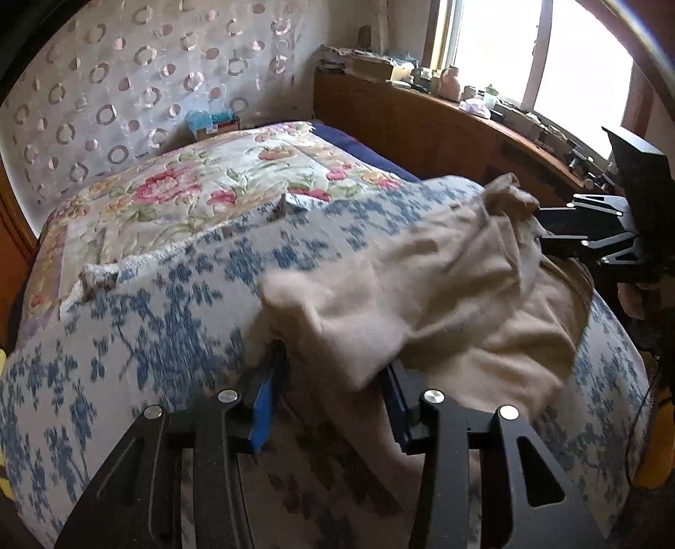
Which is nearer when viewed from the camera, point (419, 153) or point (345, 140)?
point (345, 140)

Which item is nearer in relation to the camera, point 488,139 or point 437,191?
point 437,191

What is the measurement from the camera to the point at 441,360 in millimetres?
116

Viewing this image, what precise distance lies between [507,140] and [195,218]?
1287mm

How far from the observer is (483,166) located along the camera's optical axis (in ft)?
3.360

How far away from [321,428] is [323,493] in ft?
0.120

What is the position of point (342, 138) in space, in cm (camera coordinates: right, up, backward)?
(5.6, 67.8, -107.8)

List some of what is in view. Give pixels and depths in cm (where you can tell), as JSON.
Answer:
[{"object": "wooden shelf", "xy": [443, 106], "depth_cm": 100.9}, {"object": "small cardboard box", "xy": [215, 125], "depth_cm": 130.7}, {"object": "window", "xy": [549, 55]}]

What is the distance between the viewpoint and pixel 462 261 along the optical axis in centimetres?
13.4

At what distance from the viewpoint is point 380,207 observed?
9.75 inches

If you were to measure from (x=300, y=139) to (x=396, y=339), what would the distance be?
45.46 inches

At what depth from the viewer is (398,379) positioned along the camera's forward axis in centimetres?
8.6

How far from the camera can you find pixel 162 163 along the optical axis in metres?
0.866

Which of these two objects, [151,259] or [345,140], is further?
[345,140]

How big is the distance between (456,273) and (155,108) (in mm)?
1889

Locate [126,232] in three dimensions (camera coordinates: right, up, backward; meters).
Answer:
(-0.596, 0.150, -0.578)

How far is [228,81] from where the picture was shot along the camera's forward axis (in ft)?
4.135

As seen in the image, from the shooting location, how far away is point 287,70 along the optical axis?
1.392m
